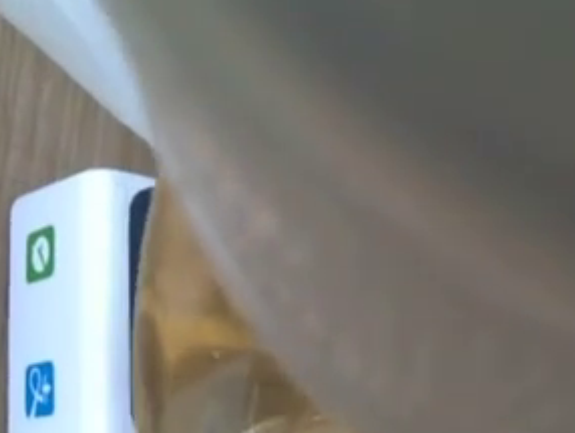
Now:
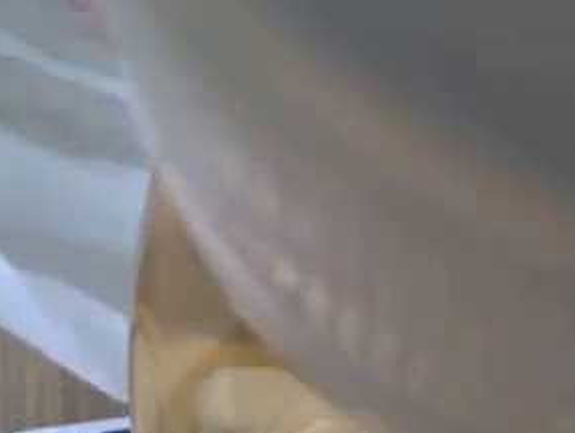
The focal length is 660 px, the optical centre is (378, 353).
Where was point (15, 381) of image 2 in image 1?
[85, 160]
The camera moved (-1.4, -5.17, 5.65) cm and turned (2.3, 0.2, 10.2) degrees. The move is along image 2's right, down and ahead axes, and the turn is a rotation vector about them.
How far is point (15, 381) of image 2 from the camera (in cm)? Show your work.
Match in image 1: (85, 160)
Lens distortion: small
With the camera's turn undone = (85, 160) rotated by (-2.3, -0.2, -10.2) degrees = (58, 242)
Parallax in y = 242 − 381 = -139 px
Pixels from centre = 242 − 353 = -111 px
Depth = (focal length × move down − pixels from centre × move ahead) / parallax = (660 × (-5.17) − (-111) × 5.65) / (-139) = (-3412.2 − (-627.15)) / (-139) = -2785.05 / (-139) = 20.0 cm
